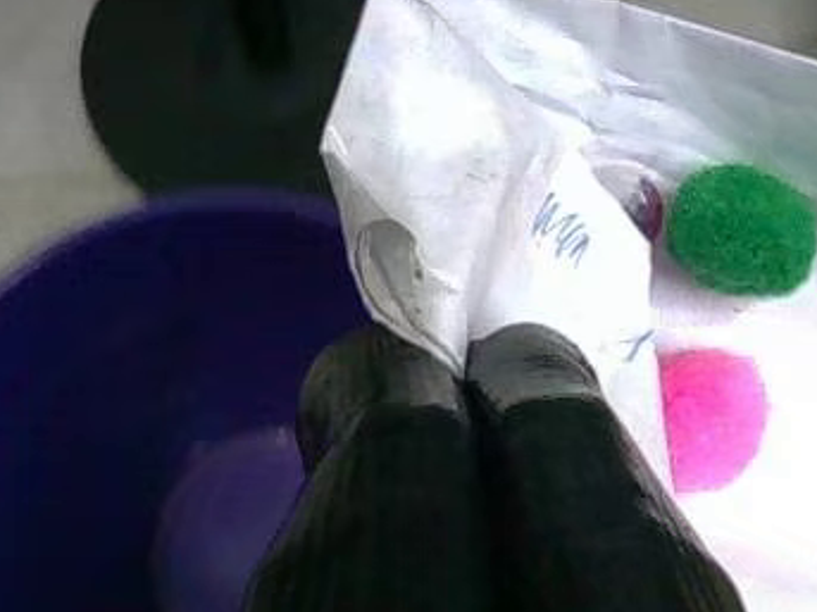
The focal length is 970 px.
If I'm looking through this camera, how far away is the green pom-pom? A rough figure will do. 14 centimetres
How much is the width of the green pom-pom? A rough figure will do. 2 centimetres
